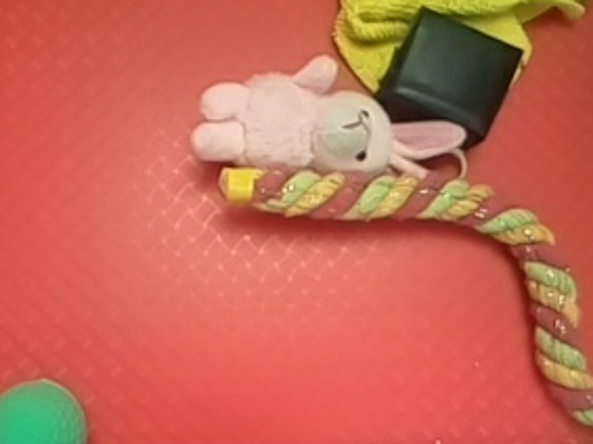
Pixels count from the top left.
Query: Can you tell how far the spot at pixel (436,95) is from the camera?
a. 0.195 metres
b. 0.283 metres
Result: b
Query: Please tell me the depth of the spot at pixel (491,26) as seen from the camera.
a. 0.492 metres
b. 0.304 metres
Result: b
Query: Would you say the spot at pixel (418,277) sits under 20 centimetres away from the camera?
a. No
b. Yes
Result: a
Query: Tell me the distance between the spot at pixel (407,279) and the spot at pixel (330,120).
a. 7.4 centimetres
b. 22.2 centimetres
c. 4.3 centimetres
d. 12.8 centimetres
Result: a
